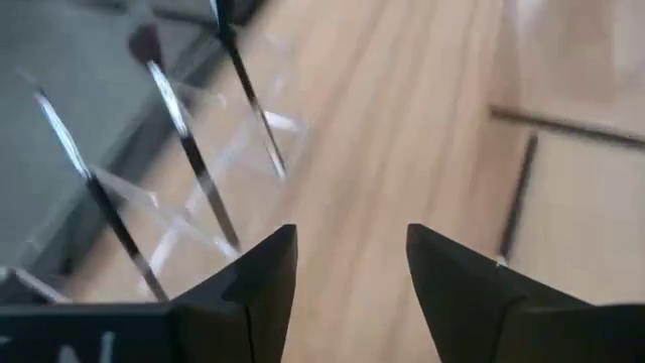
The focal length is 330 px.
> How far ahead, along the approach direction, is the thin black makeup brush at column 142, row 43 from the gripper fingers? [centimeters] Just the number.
10.6
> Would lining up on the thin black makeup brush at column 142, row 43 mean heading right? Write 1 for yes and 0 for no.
0
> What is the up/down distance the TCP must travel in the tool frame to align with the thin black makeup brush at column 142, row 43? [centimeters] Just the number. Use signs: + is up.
+6.8
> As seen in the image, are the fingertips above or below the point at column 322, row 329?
above
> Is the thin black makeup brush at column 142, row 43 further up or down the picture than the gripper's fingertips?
up
